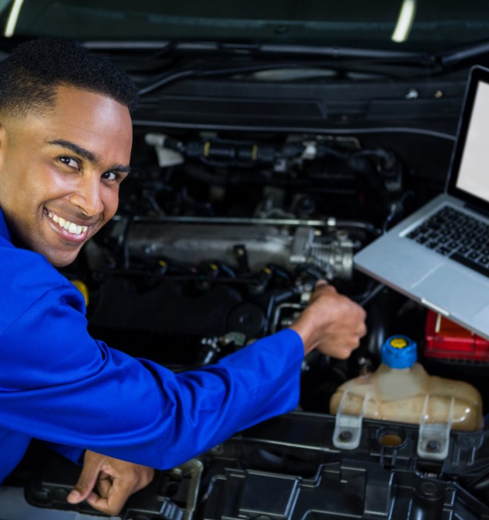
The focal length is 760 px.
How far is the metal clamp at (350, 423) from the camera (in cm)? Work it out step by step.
Edges: (347, 390), (338, 448)
True size ≈ 11.5 cm
Size in the image = √((347 − 338)² + (448 − 390)²) = 59 px
Distance = focal length × true size / size in the image = 760 × 11.5 / 59 = 148.1 cm
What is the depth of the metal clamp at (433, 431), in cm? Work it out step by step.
Edges: (428, 396), (420, 458)
True size ≈ 11.9 cm
Size in the image = √((428 − 420)² + (458 − 396)²) = 63 px
Distance = focal length × true size / size in the image = 760 × 11.9 / 63 = 143.6 cm
